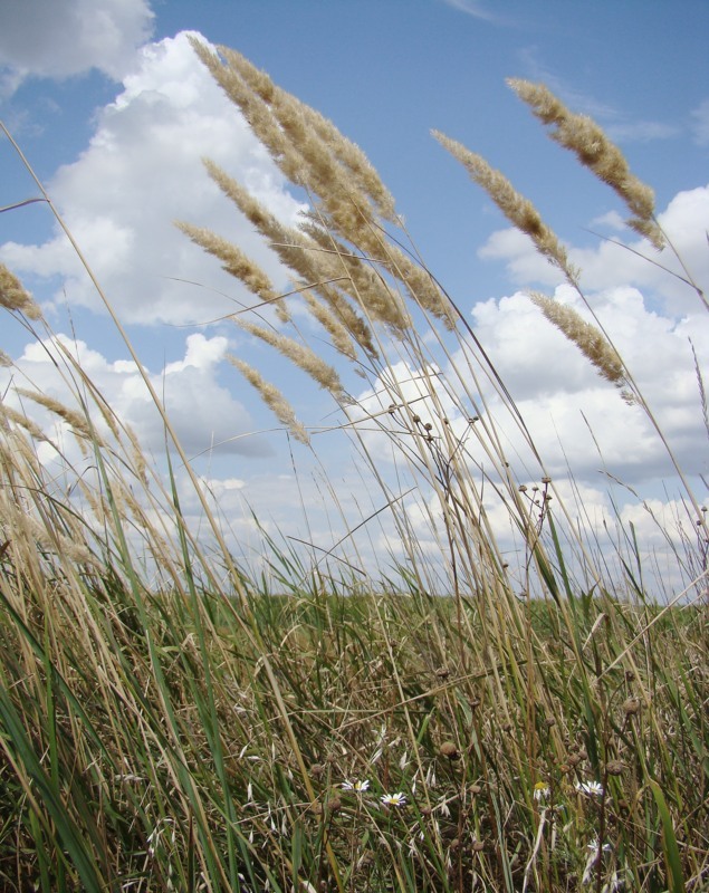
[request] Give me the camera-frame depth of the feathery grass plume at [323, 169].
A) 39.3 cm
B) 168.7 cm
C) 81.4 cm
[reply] C
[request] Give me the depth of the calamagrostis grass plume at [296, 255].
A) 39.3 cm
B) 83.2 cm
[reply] B
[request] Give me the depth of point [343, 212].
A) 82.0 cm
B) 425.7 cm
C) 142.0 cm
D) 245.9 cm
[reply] A
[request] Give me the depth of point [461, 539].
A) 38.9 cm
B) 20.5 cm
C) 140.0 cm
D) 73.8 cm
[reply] D
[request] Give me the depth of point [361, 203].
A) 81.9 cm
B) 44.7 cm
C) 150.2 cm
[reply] A
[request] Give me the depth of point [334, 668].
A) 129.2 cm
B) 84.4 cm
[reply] B
